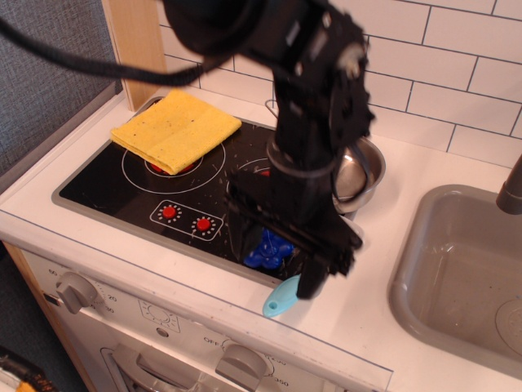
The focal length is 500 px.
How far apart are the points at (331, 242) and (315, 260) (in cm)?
1.6
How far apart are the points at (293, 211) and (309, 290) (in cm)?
6.3
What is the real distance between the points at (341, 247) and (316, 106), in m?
0.10
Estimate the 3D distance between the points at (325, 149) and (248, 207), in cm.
8.5
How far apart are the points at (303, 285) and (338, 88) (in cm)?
14.9
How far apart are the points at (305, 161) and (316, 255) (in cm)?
6.8
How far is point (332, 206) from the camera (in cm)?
32.4
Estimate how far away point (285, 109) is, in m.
0.27
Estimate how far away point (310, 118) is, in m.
0.26
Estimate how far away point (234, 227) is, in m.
0.35
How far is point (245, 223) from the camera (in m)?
0.34
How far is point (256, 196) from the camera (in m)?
0.32
